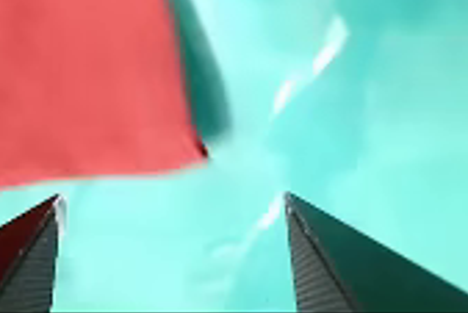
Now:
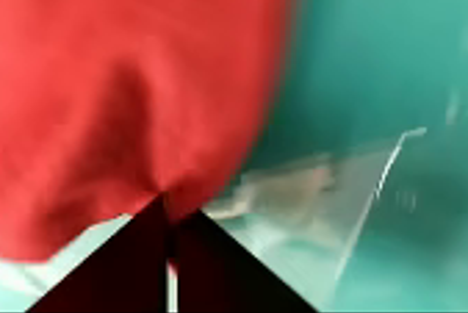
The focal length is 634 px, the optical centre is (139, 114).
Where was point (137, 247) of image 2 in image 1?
on the gripper
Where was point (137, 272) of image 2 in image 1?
on the gripper
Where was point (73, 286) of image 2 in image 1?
on the gripper
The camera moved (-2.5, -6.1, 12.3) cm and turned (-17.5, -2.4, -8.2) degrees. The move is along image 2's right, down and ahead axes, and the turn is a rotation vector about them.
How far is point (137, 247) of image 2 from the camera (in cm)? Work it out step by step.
In image 1: it moves with the camera, so can't triangulate
Estimated depth ≈ 15.6 cm
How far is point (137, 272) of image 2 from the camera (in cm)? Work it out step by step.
In image 1: it moves with the camera, so can't triangulate
Estimated depth ≈ 14.2 cm
